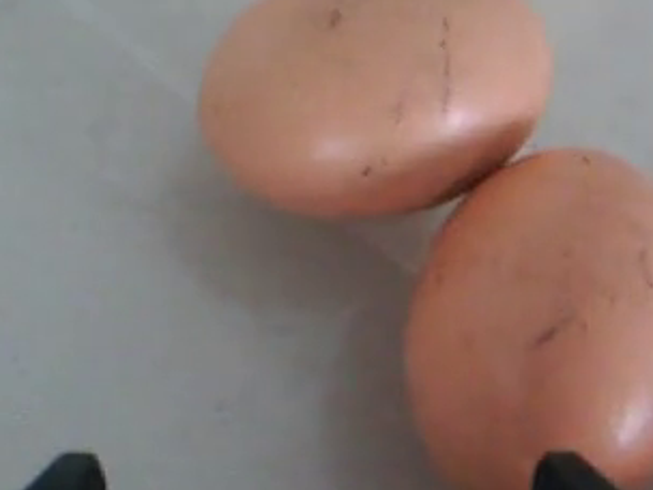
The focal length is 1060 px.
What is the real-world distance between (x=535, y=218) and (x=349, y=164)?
1.13 inches

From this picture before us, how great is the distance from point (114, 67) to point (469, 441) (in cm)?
10.2

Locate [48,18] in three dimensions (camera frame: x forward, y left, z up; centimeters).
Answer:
(19.9, 5.2, 4.2)

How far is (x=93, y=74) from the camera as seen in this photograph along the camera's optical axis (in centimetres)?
19.5

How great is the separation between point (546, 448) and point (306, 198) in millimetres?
53

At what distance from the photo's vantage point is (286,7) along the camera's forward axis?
163 millimetres

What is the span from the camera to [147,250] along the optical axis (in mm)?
182

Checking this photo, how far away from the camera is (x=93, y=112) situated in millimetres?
192

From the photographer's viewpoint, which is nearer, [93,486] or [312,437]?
[93,486]

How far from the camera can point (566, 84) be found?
22.6 centimetres

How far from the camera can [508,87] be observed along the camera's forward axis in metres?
0.15

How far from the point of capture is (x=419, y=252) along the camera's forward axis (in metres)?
0.20

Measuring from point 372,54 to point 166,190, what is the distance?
5.2cm

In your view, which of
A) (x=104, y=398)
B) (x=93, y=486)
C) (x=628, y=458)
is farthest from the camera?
(x=104, y=398)

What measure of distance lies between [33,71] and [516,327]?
10.4 cm

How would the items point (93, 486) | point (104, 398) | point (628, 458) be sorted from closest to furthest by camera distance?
1. point (93, 486)
2. point (628, 458)
3. point (104, 398)

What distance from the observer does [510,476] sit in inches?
5.25

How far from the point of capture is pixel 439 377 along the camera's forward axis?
0.14 m

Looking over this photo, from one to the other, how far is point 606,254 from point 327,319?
56 millimetres

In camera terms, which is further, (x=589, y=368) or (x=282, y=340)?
(x=282, y=340)

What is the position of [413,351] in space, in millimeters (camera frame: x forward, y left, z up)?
(149, -12, -15)

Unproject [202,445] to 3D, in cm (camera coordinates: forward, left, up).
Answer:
(16.9, 2.0, -3.2)
